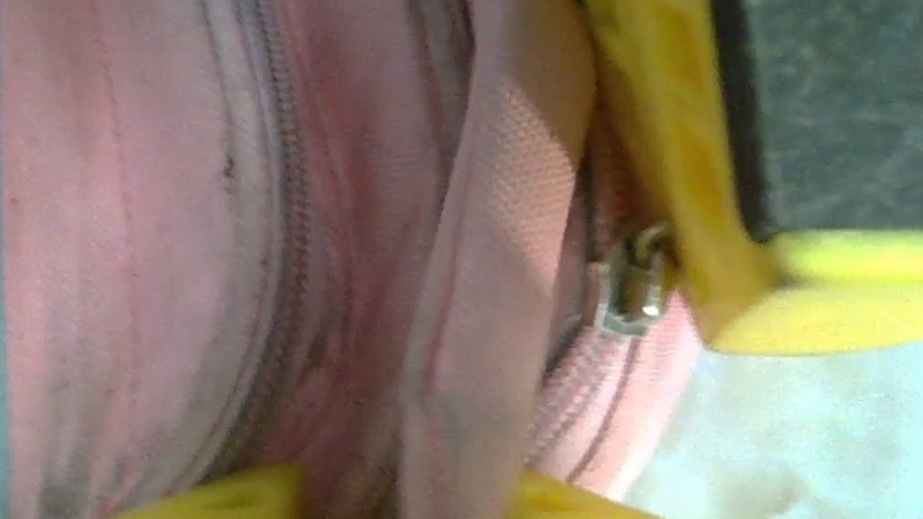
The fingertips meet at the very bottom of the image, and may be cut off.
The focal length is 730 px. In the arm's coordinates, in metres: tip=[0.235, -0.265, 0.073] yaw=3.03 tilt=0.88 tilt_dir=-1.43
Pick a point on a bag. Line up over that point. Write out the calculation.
Bag: at (197, 184)
Where the gripper would land: (389, 502)
Offset right in the image ≈ -0.024 m
Offset up in the image ≈ 0.042 m
Image right, in the arm's axes = (cos(yaw), sin(yaw)) = (cos(3.03), sin(3.03)) = (-0.994, 0.111)
Image up, in the arm's axes = (-sin(yaw), cos(yaw)) = (-0.111, -0.994)
Move = offset right × image right + offset up × image up = -0.024 × (-0.994, 0.111) + 0.042 × (-0.111, -0.994) = (0.019, -0.044) m
Goal = tip + move = (0.235, -0.265) + (0.019, -0.044) = (0.254, -0.309) m
Length of the move = √(0.019² + (-0.044)²) = 0.048 m
Already lined up (within 0.02 m)? 0.048 ≥ 0.02, so no
